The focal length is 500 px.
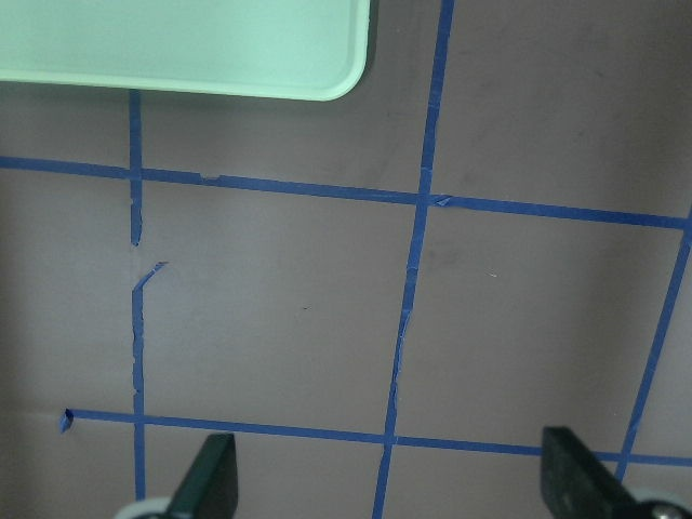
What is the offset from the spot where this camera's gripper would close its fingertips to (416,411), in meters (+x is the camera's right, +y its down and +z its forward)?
(0.055, 0.087, 0.324)

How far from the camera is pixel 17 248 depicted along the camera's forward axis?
43.8cm

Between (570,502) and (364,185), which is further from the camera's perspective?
(364,185)

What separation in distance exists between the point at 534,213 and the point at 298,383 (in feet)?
0.864

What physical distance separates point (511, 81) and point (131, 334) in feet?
1.304

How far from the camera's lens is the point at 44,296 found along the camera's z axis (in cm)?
45.1

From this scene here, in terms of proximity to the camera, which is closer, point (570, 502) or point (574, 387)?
point (570, 502)

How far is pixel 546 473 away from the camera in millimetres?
142

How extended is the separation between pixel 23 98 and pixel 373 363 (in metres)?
0.372

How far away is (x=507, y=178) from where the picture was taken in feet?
1.392

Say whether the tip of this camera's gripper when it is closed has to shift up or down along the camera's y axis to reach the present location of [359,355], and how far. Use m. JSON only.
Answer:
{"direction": "down", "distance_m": 0.030}

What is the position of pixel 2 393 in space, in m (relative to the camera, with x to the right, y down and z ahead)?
(-0.330, 0.126, 0.477)

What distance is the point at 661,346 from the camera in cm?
46.7

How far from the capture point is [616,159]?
0.420 meters

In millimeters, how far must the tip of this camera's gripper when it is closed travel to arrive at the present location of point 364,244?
288

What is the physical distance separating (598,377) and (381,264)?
237mm

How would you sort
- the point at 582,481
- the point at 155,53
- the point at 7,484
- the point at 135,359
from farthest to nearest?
the point at 7,484
the point at 135,359
the point at 155,53
the point at 582,481

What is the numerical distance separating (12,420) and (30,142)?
27.1cm

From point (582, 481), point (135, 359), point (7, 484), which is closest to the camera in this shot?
point (582, 481)

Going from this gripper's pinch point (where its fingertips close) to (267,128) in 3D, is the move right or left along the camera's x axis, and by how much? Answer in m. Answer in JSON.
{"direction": "left", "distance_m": 0.078}

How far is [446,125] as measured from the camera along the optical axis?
0.412m

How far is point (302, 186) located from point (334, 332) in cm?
13.7

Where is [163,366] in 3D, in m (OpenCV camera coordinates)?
(-0.172, 0.098, 0.470)

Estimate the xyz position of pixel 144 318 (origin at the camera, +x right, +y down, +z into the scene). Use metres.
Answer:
(-0.185, 0.052, 0.457)

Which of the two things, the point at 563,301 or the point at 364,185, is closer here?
the point at 364,185

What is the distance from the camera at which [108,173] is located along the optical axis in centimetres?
42.1

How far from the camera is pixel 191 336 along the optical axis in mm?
462
